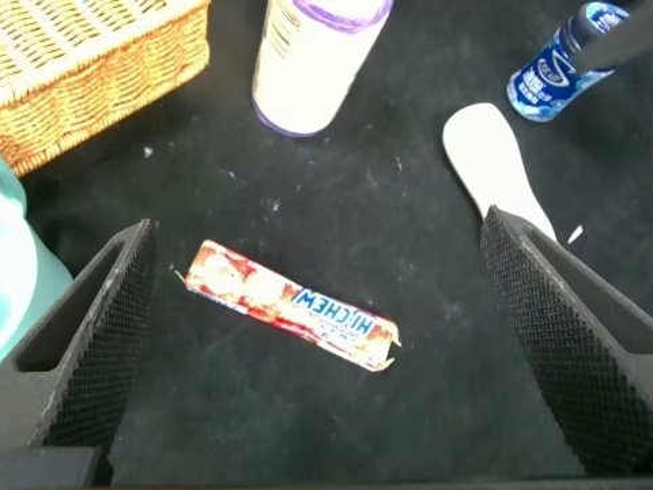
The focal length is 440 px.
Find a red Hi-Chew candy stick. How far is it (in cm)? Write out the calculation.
Position in the image: (227, 278)
Opposite edges: (194, 262), (388, 348)
Size in pixels = √((388 - 194)² + (348 - 262)²) = 212 px
Real size ≈ 12.3 cm
Distance = focal length · real size / size in pixels = 440 · 12.3 / 212 = 25.5 cm
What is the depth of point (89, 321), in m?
0.078
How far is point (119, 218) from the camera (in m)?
0.268
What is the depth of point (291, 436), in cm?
24.5
